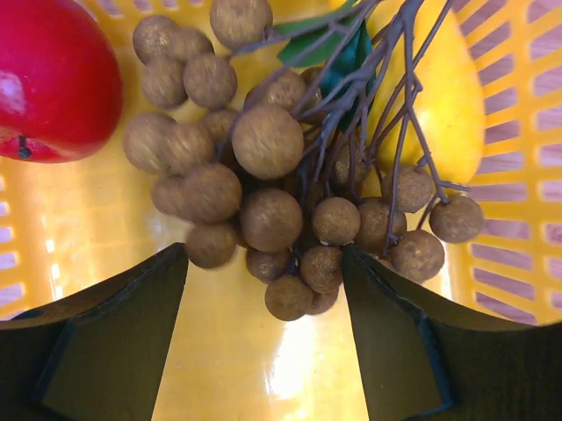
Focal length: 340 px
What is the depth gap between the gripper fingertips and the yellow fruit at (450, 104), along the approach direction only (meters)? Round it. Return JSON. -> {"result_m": 0.04}
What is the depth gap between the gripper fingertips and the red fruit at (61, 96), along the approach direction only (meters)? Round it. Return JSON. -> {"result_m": 0.04}
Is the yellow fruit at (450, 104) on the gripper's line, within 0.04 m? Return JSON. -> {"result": false}
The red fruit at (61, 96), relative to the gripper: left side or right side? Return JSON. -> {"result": "left"}
